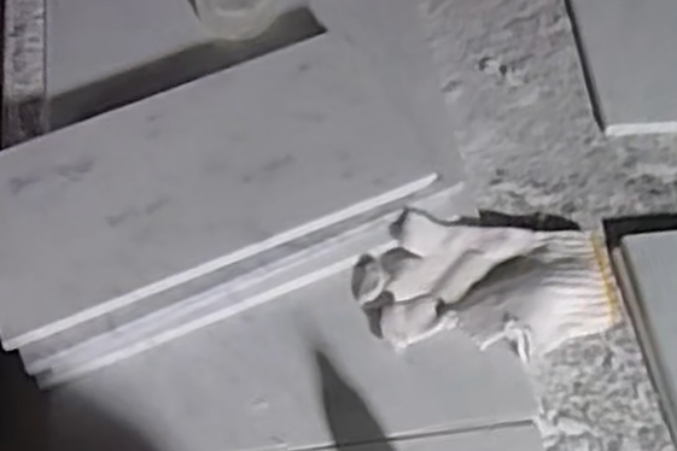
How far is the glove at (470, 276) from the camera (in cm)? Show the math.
Endpoints: (352, 278), (620, 306)
Physical size: about 17.6 cm
Size in the image = sqrt((620 - 352)^2 + (306 - 278)^2) = 269 px
Focal length: about 940 px
Distance from the camera = focal length * physical size / size in the image = 940 * 17.6 / 269 = 61.5 cm
